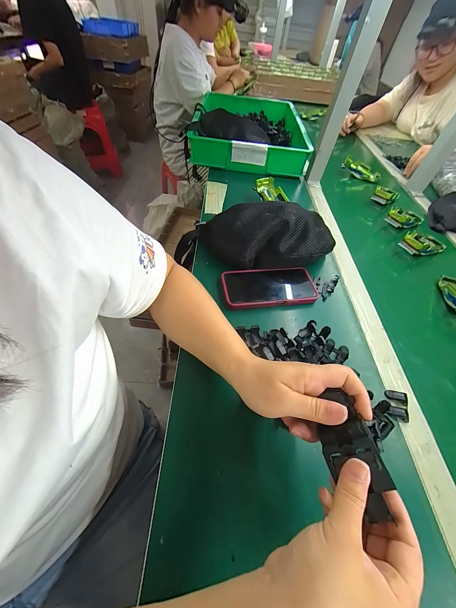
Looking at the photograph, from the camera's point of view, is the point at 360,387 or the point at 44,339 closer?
the point at 44,339

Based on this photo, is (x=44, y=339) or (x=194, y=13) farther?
(x=194, y=13)

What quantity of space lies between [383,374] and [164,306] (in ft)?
1.097

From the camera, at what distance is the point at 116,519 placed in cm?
35.1

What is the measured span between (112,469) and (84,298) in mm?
294

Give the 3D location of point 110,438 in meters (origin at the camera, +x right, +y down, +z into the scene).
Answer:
(-0.171, 0.196, 0.347)

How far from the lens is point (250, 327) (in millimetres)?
373

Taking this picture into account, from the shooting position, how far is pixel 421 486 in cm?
27.6

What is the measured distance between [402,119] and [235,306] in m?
1.341

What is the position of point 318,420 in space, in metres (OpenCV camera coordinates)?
(0.080, 0.103, 0.210)

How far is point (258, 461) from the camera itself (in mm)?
268

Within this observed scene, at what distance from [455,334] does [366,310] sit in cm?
21.1

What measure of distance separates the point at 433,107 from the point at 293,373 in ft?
4.458

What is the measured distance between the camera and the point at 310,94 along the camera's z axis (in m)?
1.239

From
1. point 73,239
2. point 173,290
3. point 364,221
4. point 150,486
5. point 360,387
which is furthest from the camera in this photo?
point 364,221

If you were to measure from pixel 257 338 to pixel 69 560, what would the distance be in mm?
394

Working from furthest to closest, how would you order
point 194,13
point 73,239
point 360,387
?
point 194,13 > point 360,387 > point 73,239

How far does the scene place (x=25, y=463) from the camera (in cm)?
18.8

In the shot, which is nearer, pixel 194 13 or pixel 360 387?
pixel 360 387

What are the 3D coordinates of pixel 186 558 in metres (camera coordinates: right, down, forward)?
(-0.038, 0.234, 0.221)

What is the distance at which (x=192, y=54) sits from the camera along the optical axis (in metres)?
0.915

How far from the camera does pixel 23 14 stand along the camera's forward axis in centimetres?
116.6

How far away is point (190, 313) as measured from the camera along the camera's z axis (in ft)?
1.021
